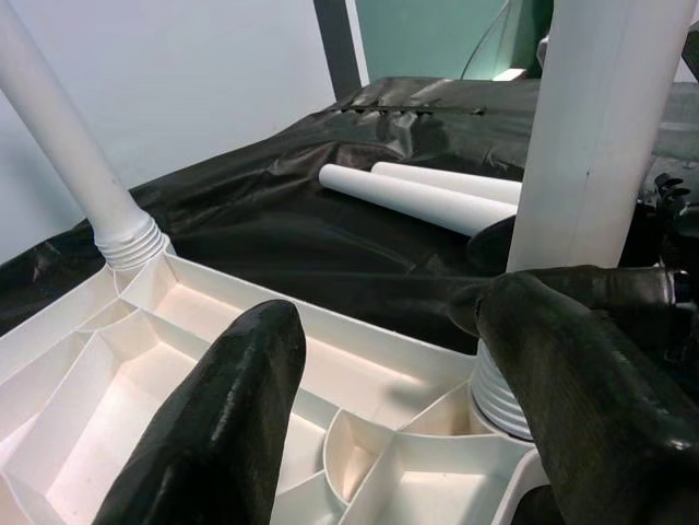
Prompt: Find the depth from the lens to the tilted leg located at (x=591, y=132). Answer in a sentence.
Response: Measured from the camera, the tilted leg located at (x=591, y=132) is 12 centimetres away.

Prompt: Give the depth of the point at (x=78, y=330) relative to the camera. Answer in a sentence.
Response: Measured from the camera, the point at (x=78, y=330) is 28 centimetres away.

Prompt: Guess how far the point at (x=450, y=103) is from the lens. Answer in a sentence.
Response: Seen from the camera, the point at (x=450, y=103) lies at a depth of 49 centimetres.

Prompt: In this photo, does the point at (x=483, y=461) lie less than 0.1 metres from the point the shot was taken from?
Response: no

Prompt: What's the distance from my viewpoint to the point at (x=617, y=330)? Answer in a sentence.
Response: The range from the camera to the point at (x=617, y=330) is 7 centimetres.

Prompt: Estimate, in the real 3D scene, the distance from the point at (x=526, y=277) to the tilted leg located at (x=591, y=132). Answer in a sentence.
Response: The tilted leg located at (x=591, y=132) lies at a distance from the point at (x=526, y=277) of about 5 centimetres.

